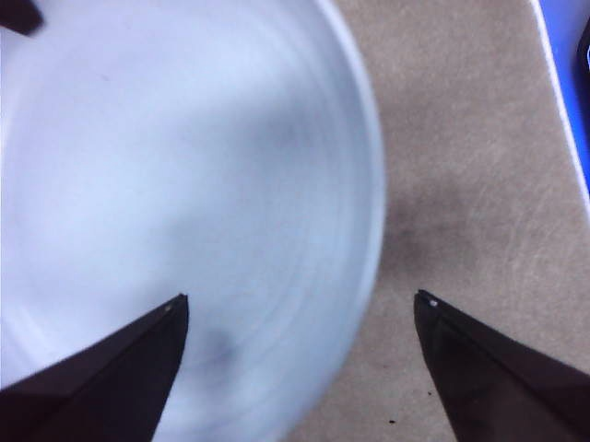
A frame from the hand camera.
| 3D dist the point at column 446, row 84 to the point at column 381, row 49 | 2 inches |
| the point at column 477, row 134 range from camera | 10 inches |
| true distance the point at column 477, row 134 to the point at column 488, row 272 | 3 inches |
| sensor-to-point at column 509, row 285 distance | 10 inches |
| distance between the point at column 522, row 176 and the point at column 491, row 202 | 1 inch |
